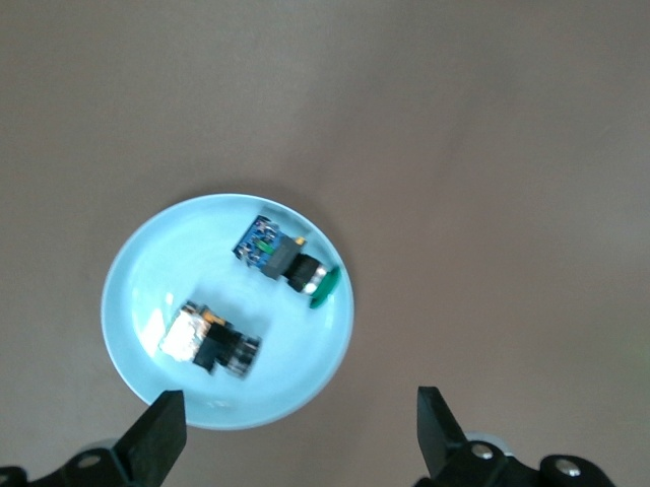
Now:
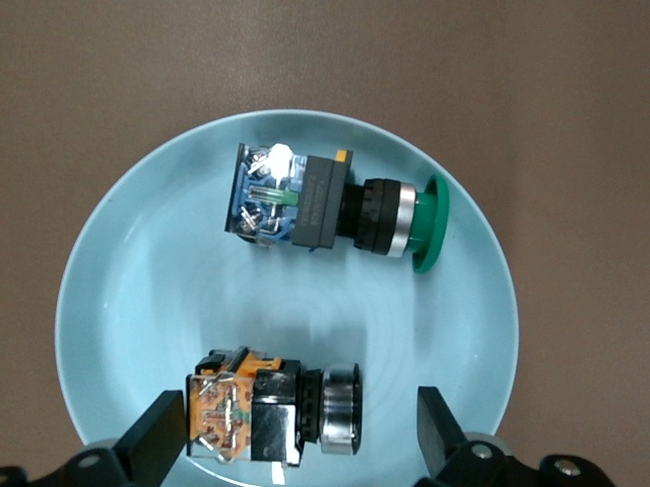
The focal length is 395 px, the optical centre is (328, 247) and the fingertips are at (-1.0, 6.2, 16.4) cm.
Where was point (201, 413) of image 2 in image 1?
[176, 330]
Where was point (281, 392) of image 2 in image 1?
[220, 336]
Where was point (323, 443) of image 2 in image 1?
[229, 368]
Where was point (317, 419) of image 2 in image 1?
[231, 355]
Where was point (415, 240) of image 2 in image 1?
[315, 293]
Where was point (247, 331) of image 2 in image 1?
[211, 297]
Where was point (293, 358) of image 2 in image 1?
[229, 321]
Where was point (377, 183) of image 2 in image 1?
[310, 259]
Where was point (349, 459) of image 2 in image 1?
[238, 382]
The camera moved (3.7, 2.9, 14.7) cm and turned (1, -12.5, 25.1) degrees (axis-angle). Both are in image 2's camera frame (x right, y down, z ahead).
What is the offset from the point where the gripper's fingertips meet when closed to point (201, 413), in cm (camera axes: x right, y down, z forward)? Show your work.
In image 1: (176, 330)
Lens distortion: small
With the camera's turn undone = (176, 330) rotated by (-1, 12.5, -25.1) degrees = (313, 369)
Shift in x = 313 - 201 = 112 px
Pixels from centre = 313 - 328 = -15 px
Depth = (focal length × move right - pixels from centre × move ahead) / shift = (395 × 3.7 - (-15) × 14.7) / 112 = (1461.5 - (-220.5)) / 112 = 1682 / 112 = 15.0 cm
Right of the camera = (x - centre x) × depth / focal length = (201 - 328) × 15.0 / 395 = -4.8 cm
Down from the camera = (y - centre y) × depth / focal length = (413 - 247) × 15.0 / 395 = 6.3 cm
Offset = (right, down, depth) - fingertips = (-4.8, 6.3, 15.0) - (-1.0, 6.2, 16.4) = (-3.8, 0.1, -1.4) cm
Would closing now pinch that exact spot? maybe
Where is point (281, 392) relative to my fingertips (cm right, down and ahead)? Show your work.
In image 1: (220, 336)
Lens distortion: small
With the camera's turn undone = (220, 336) rotated by (-1, 12.5, -25.1) degrees = (354, 359)
Shift in x = 354 - 281 = 73 px
Pixels from centre = 354 - 328 = 26 px
Depth = (focal length × move right - pixels from centre × move ahead) / shift = (395 × 3.7 - 26 × 14.7) / 73 = (1461.5 - 382.2) / 73 = 1079.3 / 73 = 14.8 cm
Right of the camera = (x - centre x) × depth / focal length = (281 - 328) × 14.8 / 395 = -1.8 cm
Down from the camera = (y - centre y) × depth / focal length = (392 - 247) × 14.8 / 395 = 5.4 cm
Offset = (right, down, depth) - fingertips = (-1.8, 5.4, 14.8) - (-1.0, 6.2, 16.4) = (-0.8, -0.8, -1.6) cm
Would closing now pinch that exact spot? yes
